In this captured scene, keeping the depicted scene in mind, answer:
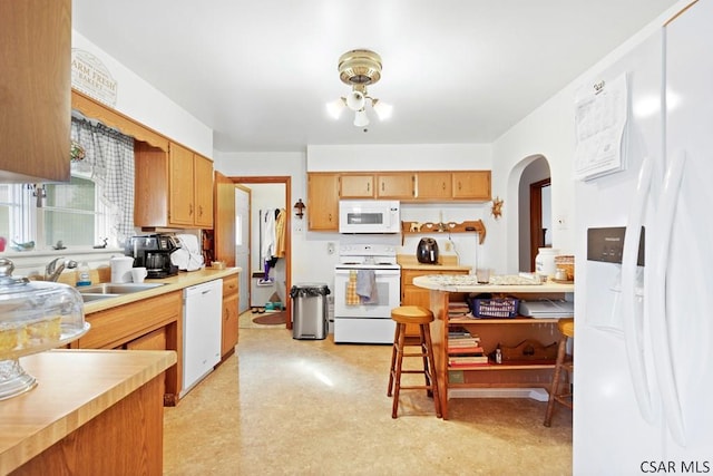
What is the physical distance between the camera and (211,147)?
11.9 feet

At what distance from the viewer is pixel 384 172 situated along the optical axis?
420 centimetres

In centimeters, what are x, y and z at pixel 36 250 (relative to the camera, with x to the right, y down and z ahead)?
(-193, 7, 204)

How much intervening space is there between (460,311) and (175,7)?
2407mm

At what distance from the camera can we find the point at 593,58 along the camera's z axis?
2.21m

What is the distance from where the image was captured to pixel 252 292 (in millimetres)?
5598

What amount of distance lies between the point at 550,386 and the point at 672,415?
1.70 metres

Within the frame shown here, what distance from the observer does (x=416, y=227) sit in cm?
434

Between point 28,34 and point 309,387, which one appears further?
point 309,387

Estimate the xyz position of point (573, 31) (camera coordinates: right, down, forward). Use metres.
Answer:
(1.23, -1.17, 1.92)

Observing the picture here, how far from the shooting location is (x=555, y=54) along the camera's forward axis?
2.16m

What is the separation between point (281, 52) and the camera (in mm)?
2125

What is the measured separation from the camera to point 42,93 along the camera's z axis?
24.4 inches

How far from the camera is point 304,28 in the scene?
189 cm

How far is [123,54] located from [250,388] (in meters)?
2.50

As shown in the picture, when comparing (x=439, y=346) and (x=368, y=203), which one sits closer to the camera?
(x=439, y=346)

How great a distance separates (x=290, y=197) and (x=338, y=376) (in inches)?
96.6

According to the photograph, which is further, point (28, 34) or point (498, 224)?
point (498, 224)

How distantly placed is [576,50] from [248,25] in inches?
78.2

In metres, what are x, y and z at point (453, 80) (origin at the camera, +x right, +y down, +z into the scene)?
(0.73, -1.17, 2.52)

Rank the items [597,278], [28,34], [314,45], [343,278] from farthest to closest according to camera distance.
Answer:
[343,278], [314,45], [597,278], [28,34]

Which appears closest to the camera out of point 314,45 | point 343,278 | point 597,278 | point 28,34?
point 28,34

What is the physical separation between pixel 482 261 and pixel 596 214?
10.7 ft
